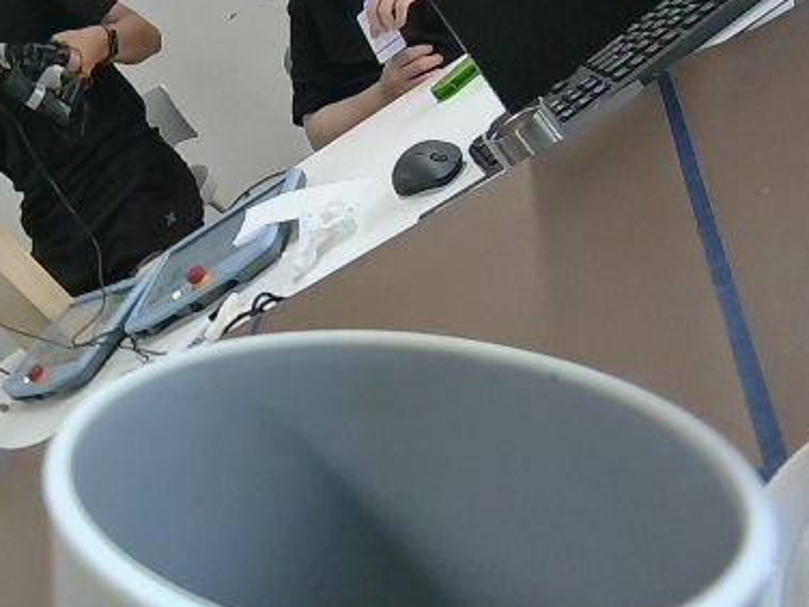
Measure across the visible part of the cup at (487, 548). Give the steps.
True size ~ 8.2 cm
Opposite edges: (54, 548), (773, 548)
Size in pixels = 773 - 54 = 719 px
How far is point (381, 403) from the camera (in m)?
0.148
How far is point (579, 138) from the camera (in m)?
0.747
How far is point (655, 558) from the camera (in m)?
0.133
